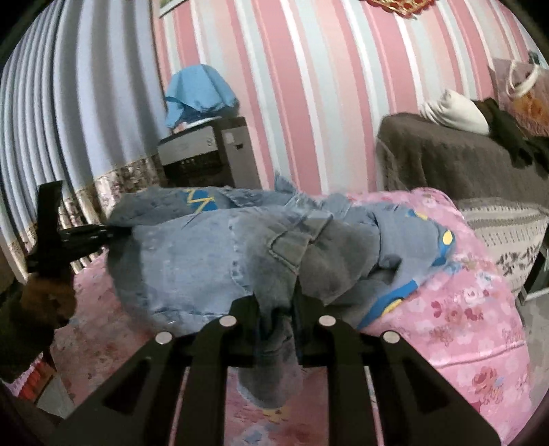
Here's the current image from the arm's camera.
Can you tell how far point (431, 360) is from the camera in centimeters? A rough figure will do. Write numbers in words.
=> thirteen centimetres
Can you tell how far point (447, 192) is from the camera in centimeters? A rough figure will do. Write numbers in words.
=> forty-two centimetres
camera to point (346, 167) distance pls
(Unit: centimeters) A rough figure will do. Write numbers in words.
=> ninety-six centimetres
